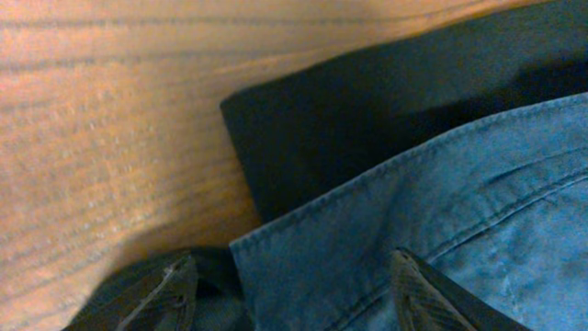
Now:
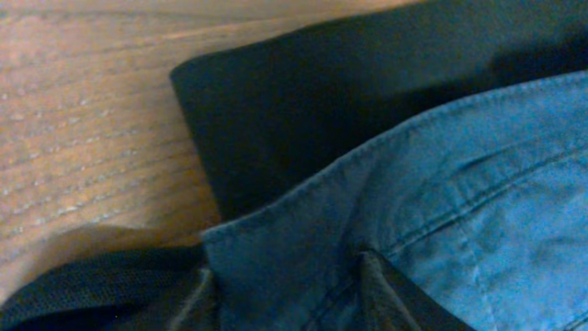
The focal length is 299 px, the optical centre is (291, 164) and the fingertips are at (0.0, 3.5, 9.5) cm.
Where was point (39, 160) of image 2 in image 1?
[116, 178]
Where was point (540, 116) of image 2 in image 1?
[568, 131]
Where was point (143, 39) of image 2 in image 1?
[198, 74]
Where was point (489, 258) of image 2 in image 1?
[519, 269]
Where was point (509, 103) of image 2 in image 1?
[535, 119]
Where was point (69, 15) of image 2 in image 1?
[140, 58]
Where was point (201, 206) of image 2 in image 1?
[247, 217]
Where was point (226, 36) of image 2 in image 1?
[266, 68]
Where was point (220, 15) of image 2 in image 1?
[262, 50]
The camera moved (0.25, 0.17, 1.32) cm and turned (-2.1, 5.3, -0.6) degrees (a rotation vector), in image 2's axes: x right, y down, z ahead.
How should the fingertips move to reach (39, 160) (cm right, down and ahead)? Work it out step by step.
In image 1: (116, 178)
Lens distortion: small
Corrected for the turn = (116, 178) rotated by (2.1, -5.3, 0.6) degrees = (77, 165)
Disparity in x = 77 - 39 = 38 px
Pixels from centre = 77 - 291 = -214 px
Depth = (focal length × move right - pixels from centre × move ahead) / disparity = (299 × 0.25 - (-214) × 1.32) / 38 = (74.75 - (-282.48)) / 38 = 357.23 / 38 = 9.4 cm
Right of the camera = (x - centre x) × depth / focal length = (39 - 291) × 9.4 / 299 = -7.9 cm
Down from the camera = (y - centre y) × depth / focal length = (160 - 164) × 9.4 / 299 = -0.1 cm
From the fingertips = (right, down, depth) - fingertips = (-7.9, -0.1, 9.4) - (0.0, 3.5, 9.5) = (-7.9, -3.6, -0.1) cm
Would the fingertips close on that exact spot? no
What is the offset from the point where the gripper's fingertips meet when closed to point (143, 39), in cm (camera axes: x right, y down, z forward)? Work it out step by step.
In image 1: (198, 74)
Lens distortion: small
Corrected for the turn = (198, 74) rotated by (2.1, -5.3, 0.6) degrees = (166, 57)
Disparity in x = 166 - 143 = 23 px
Pixels from centre = 166 - 291 = -125 px
Depth = (focal length × move right - pixels from centre × move ahead) / disparity = (299 × 0.25 - (-125) × 1.32) / 23 = (74.75 - (-165)) / 23 = 239.75 / 23 = 10.4 cm
Right of the camera = (x - centre x) × depth / focal length = (143 - 291) × 10.4 / 299 = -5.1 cm
Down from the camera = (y - centre y) × depth / focal length = (39 - 164) × 10.4 / 299 = -4.3 cm
From the fingertips = (right, down, depth) - fingertips = (-5.1, -4.3, 10.4) - (0.0, 3.5, 9.5) = (-5.1, -7.8, 0.9) cm
Would the fingertips close on that exact spot? no
